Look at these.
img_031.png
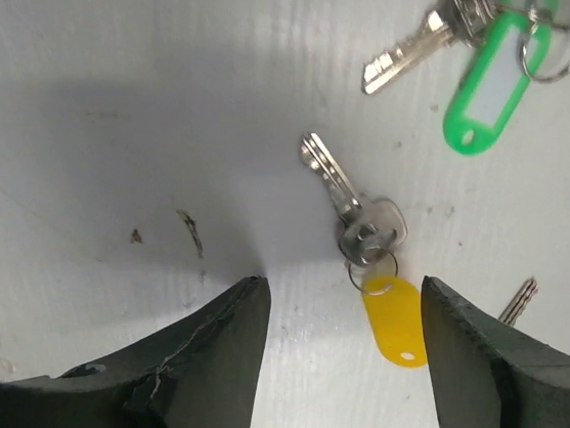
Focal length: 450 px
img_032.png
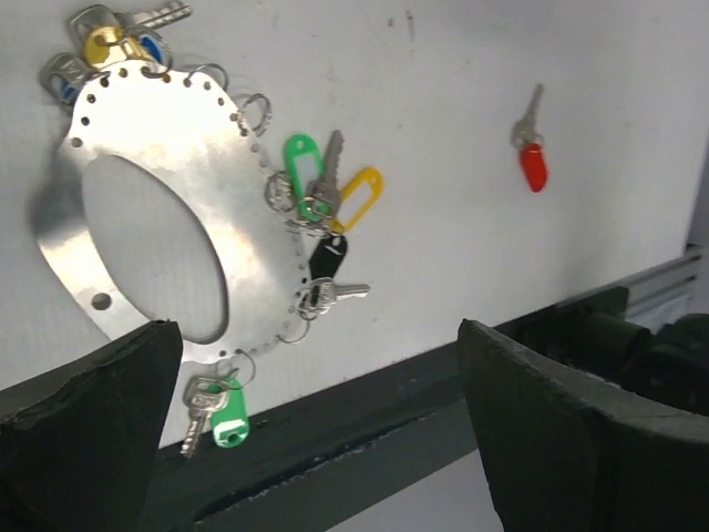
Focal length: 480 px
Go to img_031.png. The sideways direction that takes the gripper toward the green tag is right.
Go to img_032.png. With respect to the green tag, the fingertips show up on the right side of the frame.
